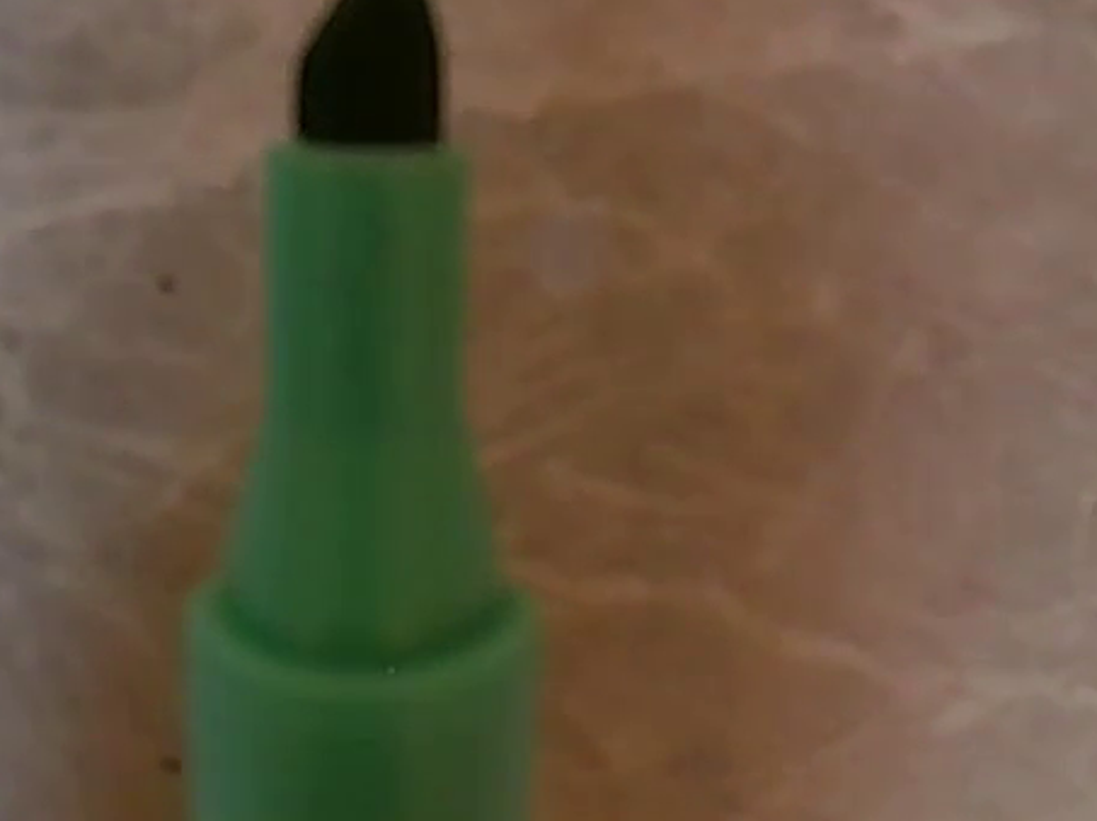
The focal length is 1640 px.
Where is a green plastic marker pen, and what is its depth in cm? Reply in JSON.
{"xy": [366, 642], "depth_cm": 6.4}
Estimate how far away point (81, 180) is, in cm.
8.8
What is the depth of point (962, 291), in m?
0.09
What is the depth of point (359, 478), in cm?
6.5
